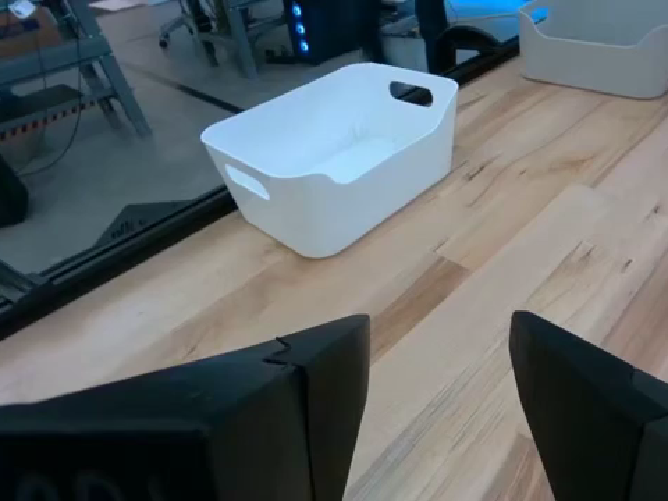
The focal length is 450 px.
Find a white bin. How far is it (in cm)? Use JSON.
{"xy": [329, 155], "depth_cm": 48.2}
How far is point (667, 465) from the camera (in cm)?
5.2
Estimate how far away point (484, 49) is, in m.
0.644
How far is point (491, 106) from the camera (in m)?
0.550
